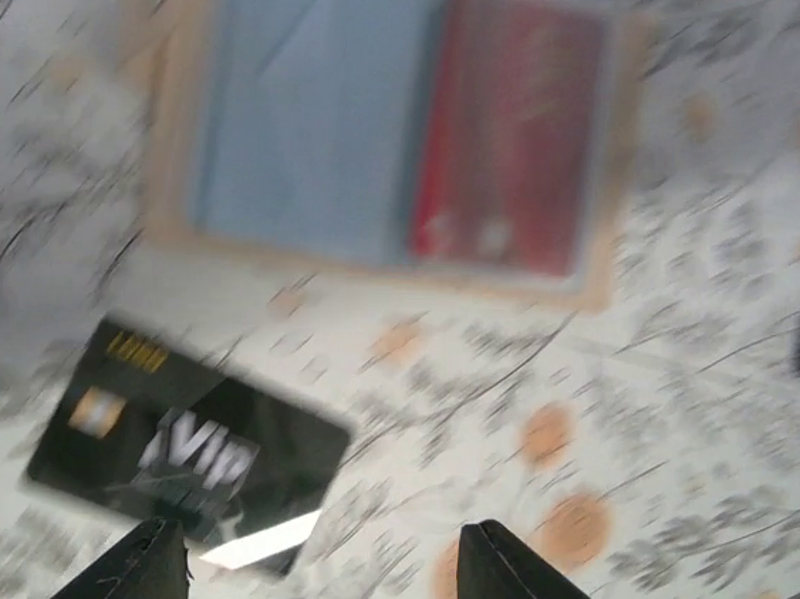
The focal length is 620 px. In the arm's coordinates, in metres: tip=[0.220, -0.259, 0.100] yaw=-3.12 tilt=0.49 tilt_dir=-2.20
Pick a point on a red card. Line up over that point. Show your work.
Red card: at (500, 207)
Going straight down, the gripper lands at: (229, 429)
Offset right in the picture ≈ 0.092 m
Offset up in the picture ≈ 0.068 m
Picture right, in the arm's axes = (cos(yaw), sin(yaw)) = (cos(-3.12), sin(-3.12)) = (-1.000, -0.022)
Picture up, in the arm's axes = (-sin(yaw), cos(yaw)) = (0.022, -1.000)
Move = offset right × picture right + offset up × picture up = 0.092 × (-1.000, -0.022) + 0.068 × (0.022, -1.000) = (-0.091, -0.070) m
New position = tip + move = (0.220, -0.259) + (-0.091, -0.070) = (0.129, -0.329) m
Length of the move = √((-0.091)² + (-0.070)²) = 0.115 m
Lined up to begin with (within 0.02 m)? 0.115 ≥ 0.02, so no
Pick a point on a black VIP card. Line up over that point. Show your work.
Black VIP card: at (171, 442)
Going straight down, the gripper lands at: (229, 429)
Offset right in the picture ≈ -0.017 m
Offset up in the picture ≈ -0.003 m
Picture right, in the arm's axes = (cos(yaw), sin(yaw)) = (cos(-3.12), sin(-3.12)) = (-1.000, -0.022)
Picture up, in the arm's axes = (-sin(yaw), cos(yaw)) = (0.022, -1.000)
Move = offset right × picture right + offset up × picture up = -0.017 × (-1.000, -0.022) + (-0.003) × (0.022, -1.000) = (0.017, 0.003) m
New position = tip + move = (0.220, -0.259) + (0.017, 0.003) = (0.237, -0.256) m
Length of the move = √(0.017² + 0.003²) = 0.017 m
Lined up to begin with (within 0.02 m)? 0.017 < 0.02, so yes
